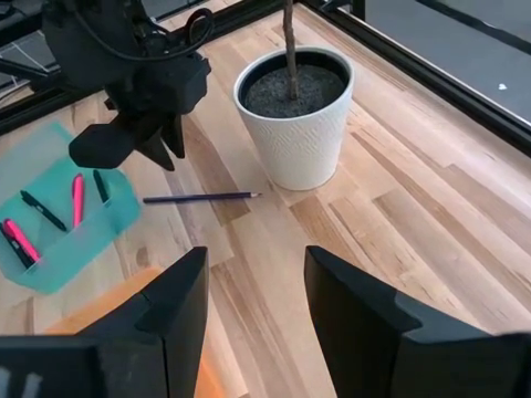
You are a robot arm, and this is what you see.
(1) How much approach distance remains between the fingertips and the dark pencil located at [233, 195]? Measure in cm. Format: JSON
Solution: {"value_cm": 36.8}
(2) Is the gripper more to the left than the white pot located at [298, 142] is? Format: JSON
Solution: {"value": true}
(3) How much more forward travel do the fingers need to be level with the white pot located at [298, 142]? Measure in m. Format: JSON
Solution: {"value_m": 0.284}
